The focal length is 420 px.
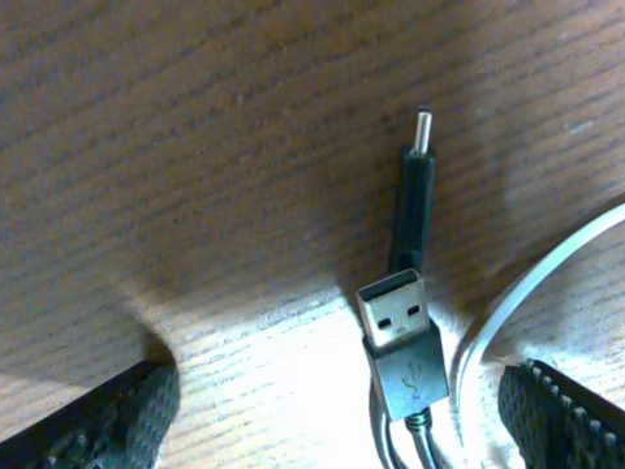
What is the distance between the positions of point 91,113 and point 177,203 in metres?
0.020

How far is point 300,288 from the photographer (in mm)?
89

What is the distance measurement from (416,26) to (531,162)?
3.5 cm

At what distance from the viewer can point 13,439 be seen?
2.49 inches

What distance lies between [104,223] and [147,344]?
0.094 ft

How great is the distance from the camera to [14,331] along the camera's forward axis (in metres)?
0.090

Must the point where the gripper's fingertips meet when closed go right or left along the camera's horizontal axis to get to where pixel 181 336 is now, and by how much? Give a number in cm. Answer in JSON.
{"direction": "left", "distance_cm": 3.4}

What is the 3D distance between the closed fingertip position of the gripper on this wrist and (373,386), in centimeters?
1.2

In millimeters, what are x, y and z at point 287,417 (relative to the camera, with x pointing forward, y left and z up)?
(105, 6, -45)

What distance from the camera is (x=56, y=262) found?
0.084m

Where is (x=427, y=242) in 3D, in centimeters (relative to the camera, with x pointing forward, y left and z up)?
(8.6, -2.4, -0.2)

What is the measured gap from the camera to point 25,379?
3.75 inches

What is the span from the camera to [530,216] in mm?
85

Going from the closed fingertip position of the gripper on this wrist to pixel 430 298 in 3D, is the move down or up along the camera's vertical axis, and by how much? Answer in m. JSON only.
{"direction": "up", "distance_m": 0.020}

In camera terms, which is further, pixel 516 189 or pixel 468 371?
pixel 468 371

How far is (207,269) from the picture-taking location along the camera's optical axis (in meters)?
0.086

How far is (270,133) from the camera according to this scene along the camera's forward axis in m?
0.075

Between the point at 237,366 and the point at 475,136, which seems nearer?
the point at 475,136

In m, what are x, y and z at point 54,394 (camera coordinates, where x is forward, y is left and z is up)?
(0.097, 0.057, -0.035)

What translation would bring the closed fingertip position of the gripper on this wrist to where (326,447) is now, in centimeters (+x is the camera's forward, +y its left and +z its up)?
(1.5, 0.2, -2.2)

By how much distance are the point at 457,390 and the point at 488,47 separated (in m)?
0.080

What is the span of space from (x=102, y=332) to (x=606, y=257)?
0.364 ft

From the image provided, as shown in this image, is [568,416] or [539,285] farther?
[539,285]

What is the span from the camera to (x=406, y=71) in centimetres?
7.2
